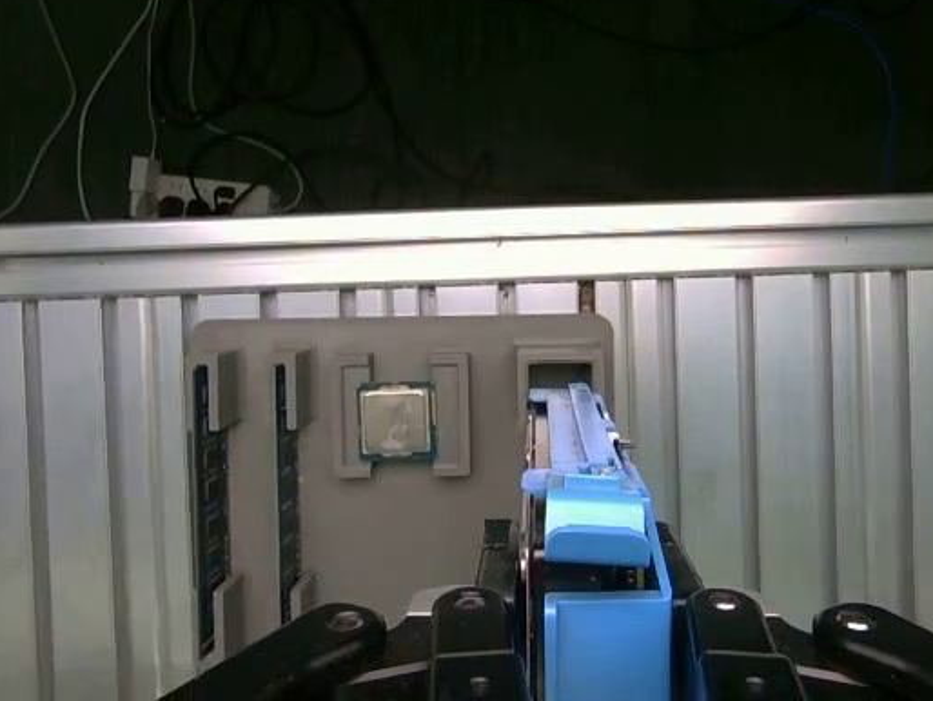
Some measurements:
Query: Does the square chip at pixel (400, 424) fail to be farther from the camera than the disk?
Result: No
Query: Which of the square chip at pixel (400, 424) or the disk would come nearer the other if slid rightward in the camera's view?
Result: The square chip
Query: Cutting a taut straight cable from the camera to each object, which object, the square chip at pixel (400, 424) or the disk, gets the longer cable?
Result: The square chip
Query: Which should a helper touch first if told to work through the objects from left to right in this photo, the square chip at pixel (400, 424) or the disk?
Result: The square chip
